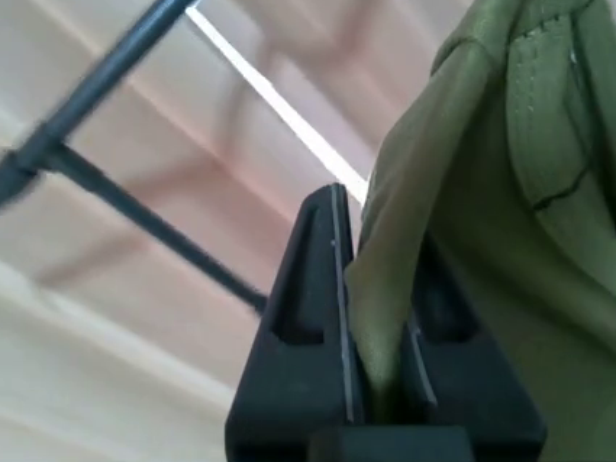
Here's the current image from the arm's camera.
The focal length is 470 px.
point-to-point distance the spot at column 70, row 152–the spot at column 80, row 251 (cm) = 27.9
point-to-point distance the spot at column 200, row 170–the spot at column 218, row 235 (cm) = 9.4
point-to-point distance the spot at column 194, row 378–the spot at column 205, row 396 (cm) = 7.1
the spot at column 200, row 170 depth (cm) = 64.6
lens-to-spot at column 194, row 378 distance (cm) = 78.9
